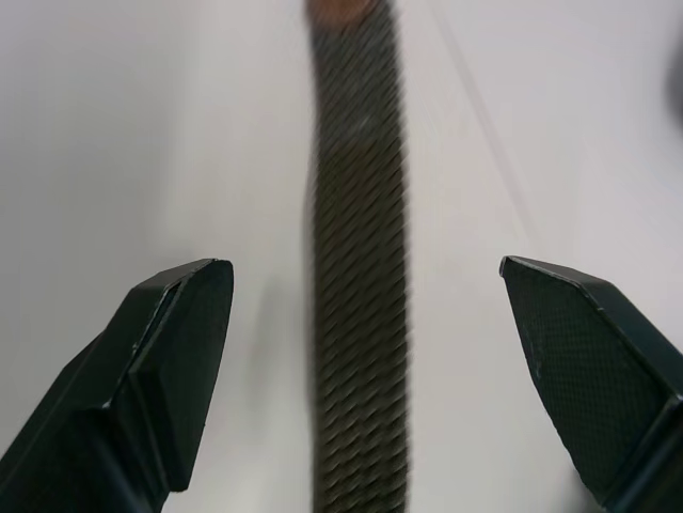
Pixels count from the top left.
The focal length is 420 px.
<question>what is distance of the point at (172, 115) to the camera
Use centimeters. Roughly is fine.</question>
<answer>Its depth is about 14 cm.</answer>
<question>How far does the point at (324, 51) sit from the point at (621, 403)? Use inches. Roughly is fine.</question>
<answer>Around 6 in.</answer>
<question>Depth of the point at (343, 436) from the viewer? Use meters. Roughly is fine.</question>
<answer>Approximately 0.13 m.</answer>
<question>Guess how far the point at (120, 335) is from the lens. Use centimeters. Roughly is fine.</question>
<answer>About 6 cm.</answer>
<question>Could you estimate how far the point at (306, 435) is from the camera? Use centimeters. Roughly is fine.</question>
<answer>I'd estimate 13 cm.</answer>
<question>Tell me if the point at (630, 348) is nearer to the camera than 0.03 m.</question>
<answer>No</answer>
